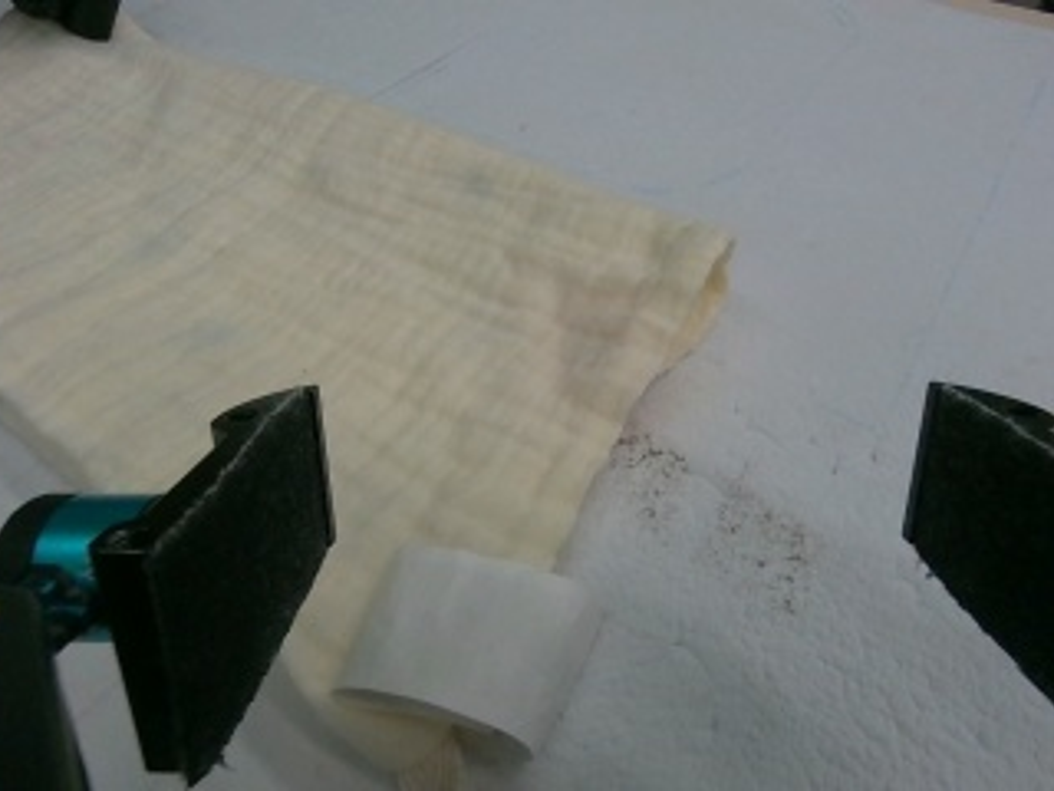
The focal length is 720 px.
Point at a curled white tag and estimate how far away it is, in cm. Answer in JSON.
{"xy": [462, 670], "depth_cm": 11.7}
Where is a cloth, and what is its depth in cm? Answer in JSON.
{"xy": [344, 278], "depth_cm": 19.5}
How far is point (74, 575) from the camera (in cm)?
6.9
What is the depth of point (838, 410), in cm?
16.9
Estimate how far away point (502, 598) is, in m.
0.126
